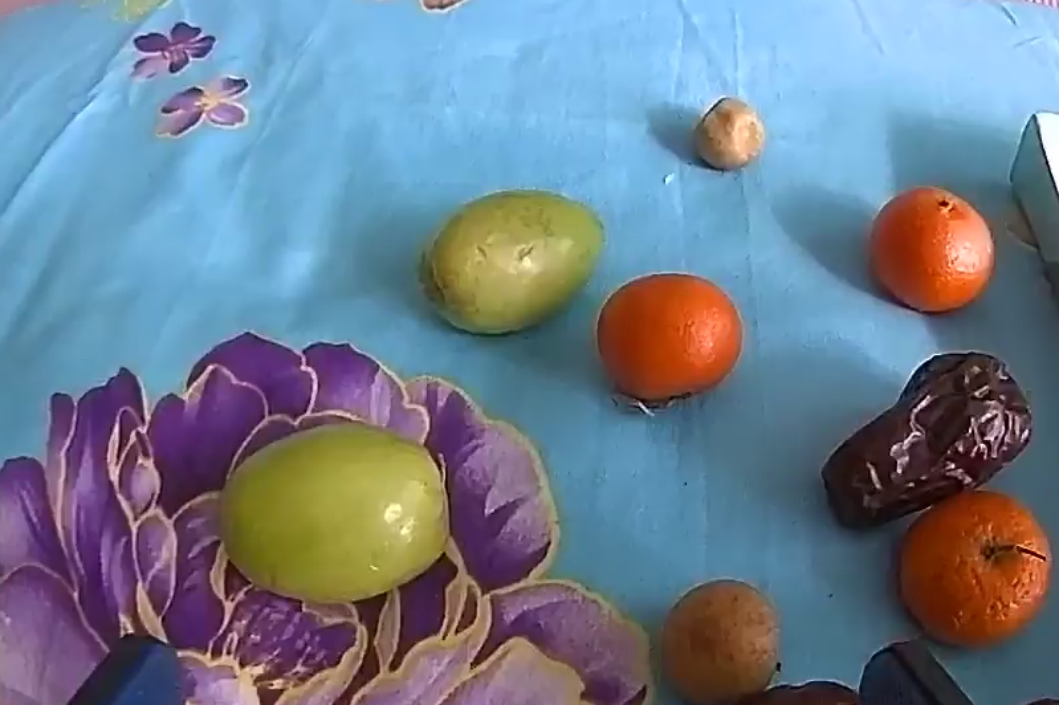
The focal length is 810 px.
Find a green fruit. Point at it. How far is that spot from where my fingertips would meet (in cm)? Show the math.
Where the fingertips would meet: pixel (513, 616), depth ≈ 13.1 cm
Green fruit: pixel (335, 513), depth ≈ 16.2 cm
Forward = object depth - fingertip depth = 16.2 - 13.1 = 3.1 cm
Right of the fingertips ≈ -3.6 cm
Down from the fingertips ≈ -1.3 cm
Straight-line distance = sqrt(forward^2 + right^2 + down^2) = sqrt(3.1^2 + (-3.6)^2 + (-1.3)^2) = 4.9 cm
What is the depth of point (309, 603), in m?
0.18
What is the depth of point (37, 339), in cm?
22.7
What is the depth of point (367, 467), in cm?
16.6
